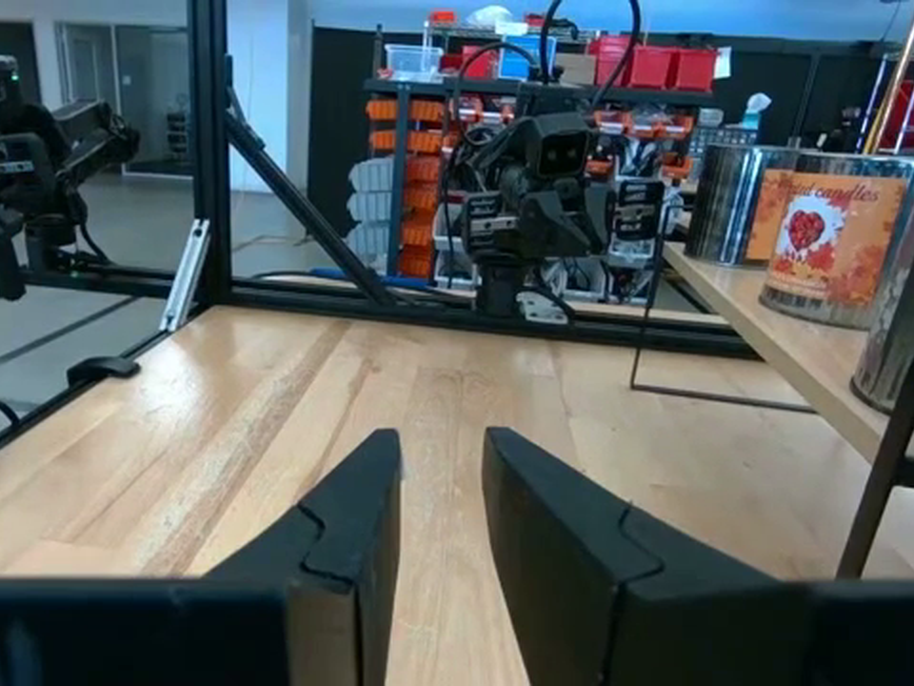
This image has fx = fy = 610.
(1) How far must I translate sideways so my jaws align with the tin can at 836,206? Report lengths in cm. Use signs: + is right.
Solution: 23.0
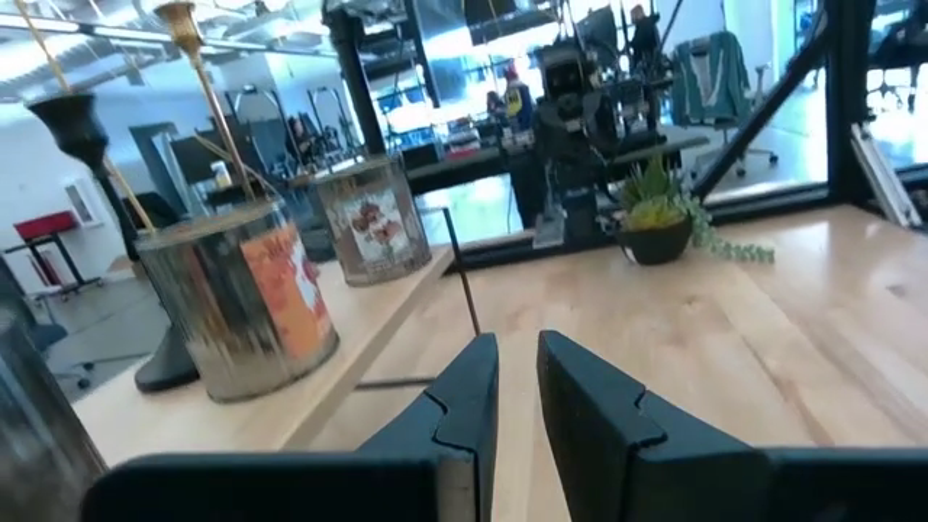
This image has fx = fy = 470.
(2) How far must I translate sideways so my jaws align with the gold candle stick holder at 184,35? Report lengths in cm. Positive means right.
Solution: -23.4
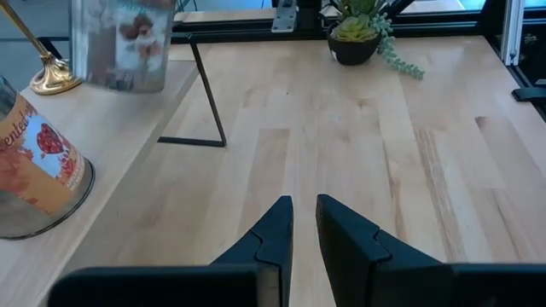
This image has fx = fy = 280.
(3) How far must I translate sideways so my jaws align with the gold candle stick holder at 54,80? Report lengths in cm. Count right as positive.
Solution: -26.1
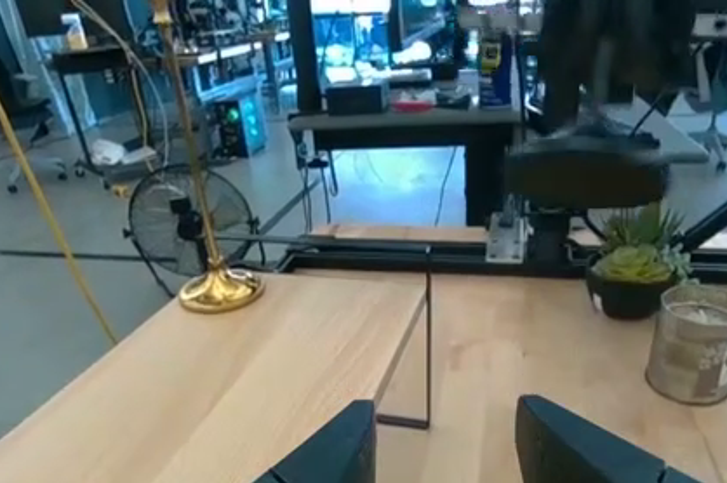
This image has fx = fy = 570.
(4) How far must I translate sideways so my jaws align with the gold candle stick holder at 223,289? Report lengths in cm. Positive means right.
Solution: -14.0
